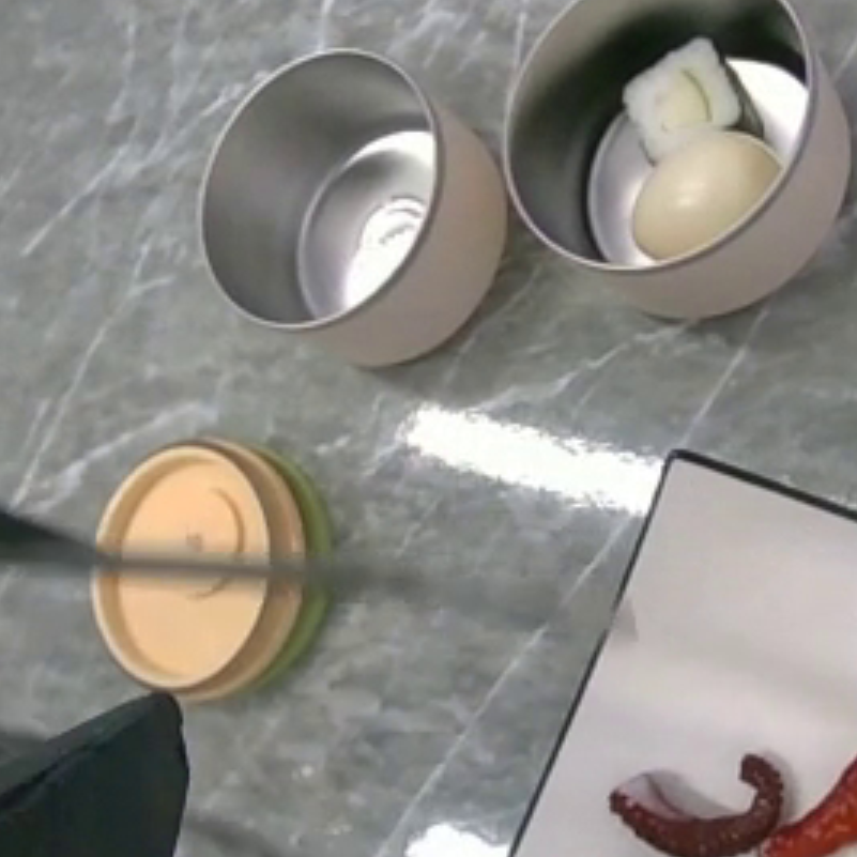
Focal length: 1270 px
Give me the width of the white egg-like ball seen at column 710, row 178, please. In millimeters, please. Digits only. 54
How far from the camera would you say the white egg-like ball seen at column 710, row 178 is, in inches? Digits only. 17.7
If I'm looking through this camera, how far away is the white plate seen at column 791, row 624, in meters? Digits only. 0.443
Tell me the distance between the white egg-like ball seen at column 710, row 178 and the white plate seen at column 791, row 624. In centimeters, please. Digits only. 16.1
